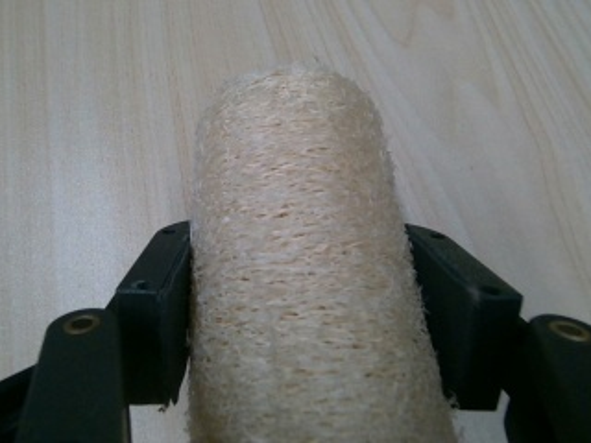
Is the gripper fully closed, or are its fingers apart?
Its fingers are apart.
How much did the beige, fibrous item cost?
Can't tell from the photo.
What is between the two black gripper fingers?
A beige, fibrous cylinder.
Pick the nearer of the loofah at pixel (301,266) and the spot at pixel (8,102).
The loofah at pixel (301,266).
How much distance separates the camera from the spot at pixel (198,83), in mm?
About 138 mm.
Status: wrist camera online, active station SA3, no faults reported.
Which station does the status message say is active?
SA3
